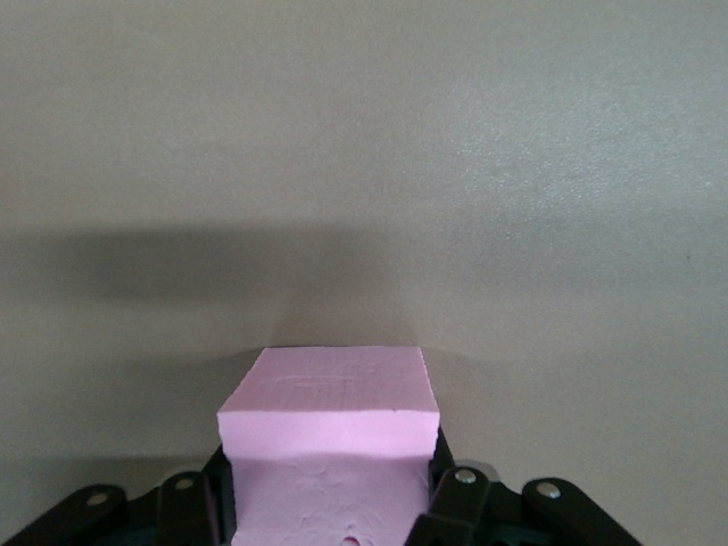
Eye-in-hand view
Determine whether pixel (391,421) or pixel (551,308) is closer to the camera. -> Pixel (391,421) is closer.
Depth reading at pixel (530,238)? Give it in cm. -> The depth is 16.9 centimeters.
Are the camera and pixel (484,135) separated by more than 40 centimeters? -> No
